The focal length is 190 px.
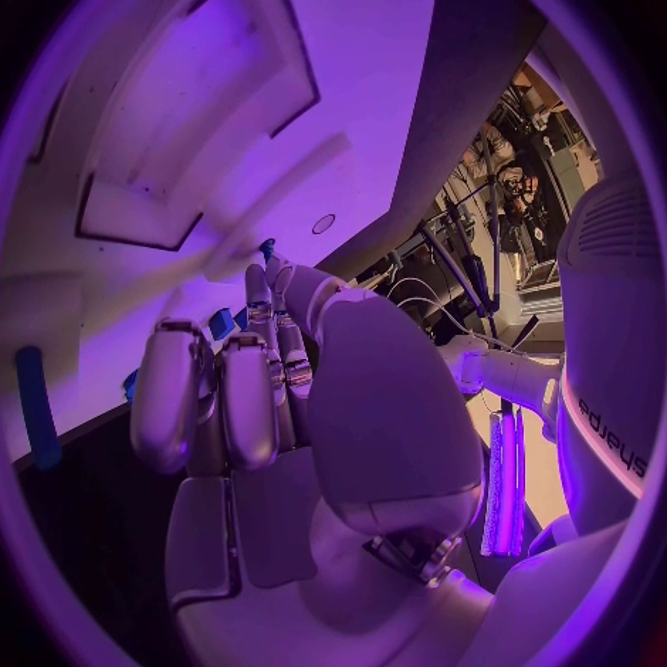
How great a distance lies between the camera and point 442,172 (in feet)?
0.688

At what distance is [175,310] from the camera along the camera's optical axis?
0.374 feet

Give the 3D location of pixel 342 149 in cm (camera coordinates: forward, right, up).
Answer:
(9.2, 0.6, 8.5)

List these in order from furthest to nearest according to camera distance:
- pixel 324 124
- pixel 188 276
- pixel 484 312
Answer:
pixel 484 312, pixel 188 276, pixel 324 124

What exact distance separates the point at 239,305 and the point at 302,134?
0.507 ft

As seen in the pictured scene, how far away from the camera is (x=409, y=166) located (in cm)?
15.7

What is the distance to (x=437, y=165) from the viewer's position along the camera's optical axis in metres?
0.184

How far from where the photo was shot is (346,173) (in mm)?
115

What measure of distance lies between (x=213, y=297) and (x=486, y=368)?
1.703 feet

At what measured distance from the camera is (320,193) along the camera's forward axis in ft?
0.382

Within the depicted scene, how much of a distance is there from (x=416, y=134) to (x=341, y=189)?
7.5 centimetres

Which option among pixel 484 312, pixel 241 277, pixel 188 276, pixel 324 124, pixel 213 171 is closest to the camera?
pixel 213 171

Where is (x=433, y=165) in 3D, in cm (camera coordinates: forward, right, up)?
(17.9, 12.2, 16.2)

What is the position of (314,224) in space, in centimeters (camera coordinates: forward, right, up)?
(15.0, -1.6, 7.3)

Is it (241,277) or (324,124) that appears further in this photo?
(241,277)

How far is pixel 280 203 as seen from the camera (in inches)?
3.93

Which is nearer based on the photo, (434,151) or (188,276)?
(188,276)

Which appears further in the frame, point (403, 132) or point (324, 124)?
point (403, 132)

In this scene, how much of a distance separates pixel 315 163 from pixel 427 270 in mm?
1626

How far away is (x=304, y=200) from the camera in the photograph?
4.44 inches

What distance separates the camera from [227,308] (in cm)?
17.2

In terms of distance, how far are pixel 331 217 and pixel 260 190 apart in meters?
0.086

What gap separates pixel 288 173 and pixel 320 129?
24 mm
